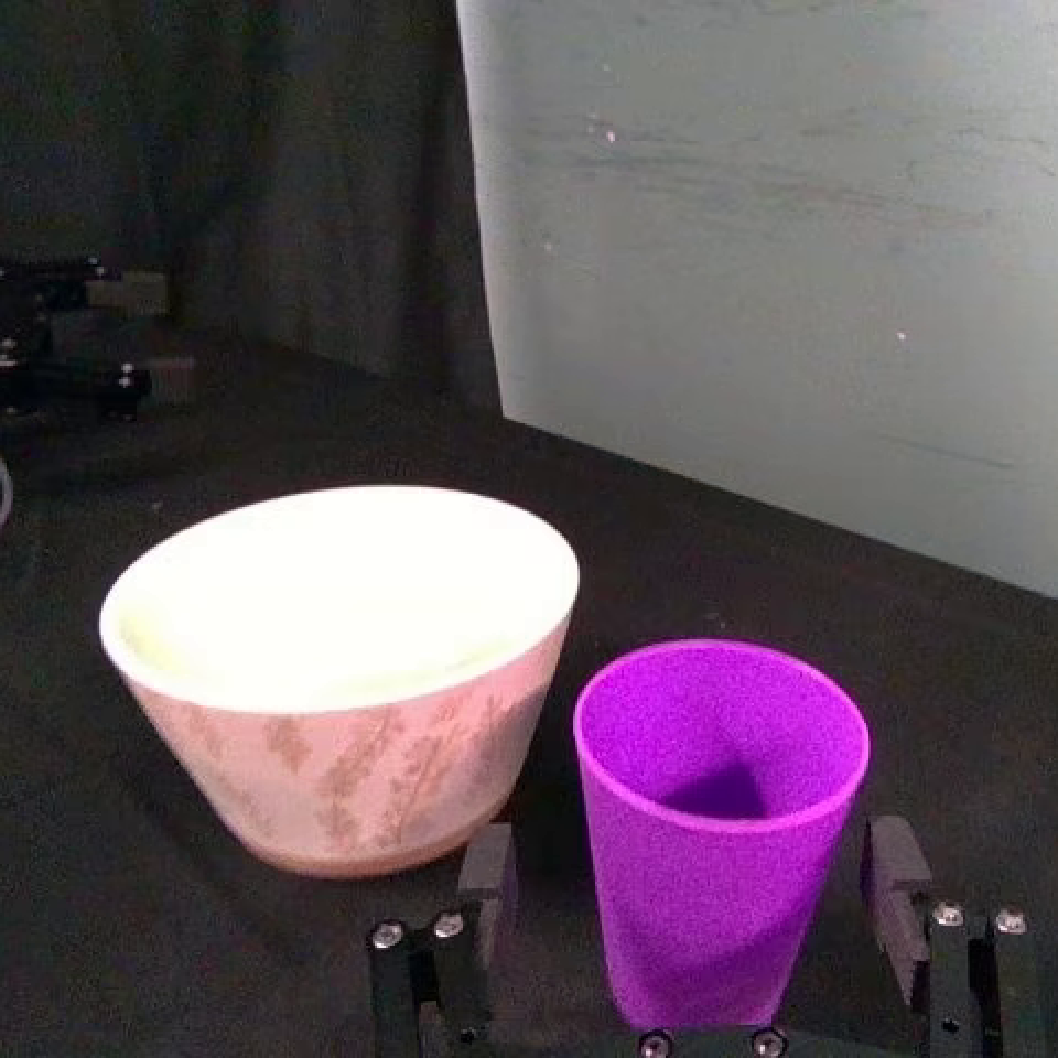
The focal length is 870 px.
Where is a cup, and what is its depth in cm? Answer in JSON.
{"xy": [721, 750], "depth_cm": 22.7}
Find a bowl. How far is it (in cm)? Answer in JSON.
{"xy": [338, 655], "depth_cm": 31.6}
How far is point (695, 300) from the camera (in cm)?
83.2
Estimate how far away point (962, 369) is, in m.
0.69
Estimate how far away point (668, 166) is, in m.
0.80
